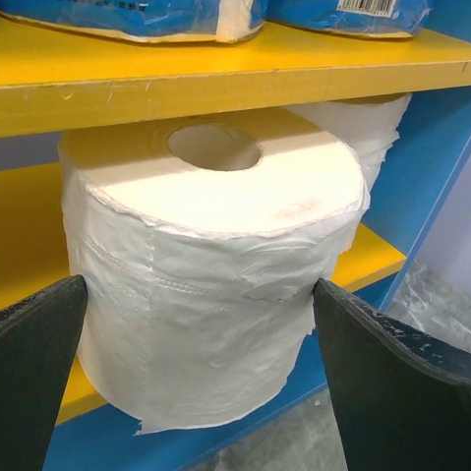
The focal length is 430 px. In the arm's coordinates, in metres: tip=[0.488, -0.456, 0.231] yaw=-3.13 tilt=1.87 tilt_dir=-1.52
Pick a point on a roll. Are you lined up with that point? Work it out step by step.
Roll: at (217, 201)
Going straight down, the gripper lands at: (197, 287)
Offset right in the picture: about 0.001 m
Offset up in the picture: about -0.006 m, ignoring height (the point only appears above the landing spot because of the viewpoint)
Picture right, in the arm's axes = (cos(yaw), sin(yaw)) = (cos(-3.13), sin(-3.13)) = (-1.000, -0.012)
Picture up, in the arm's axes = (-sin(yaw), cos(yaw)) = (0.012, -1.000)
Move = offset right * picture right + offset up * picture up = 0.001 * (-1.000, -0.012) + (-0.006) * (0.012, -1.000) = (-0.001, 0.006) m
New position = tip + move = (0.488, -0.456) + (-0.001, 0.006) = (0.487, -0.450) m
Distance to move = sqrt((-0.001)^2 + 0.006^2) = 0.006 m
Lined up (within 0.02 m)? 0.006 < 0.02, so yes
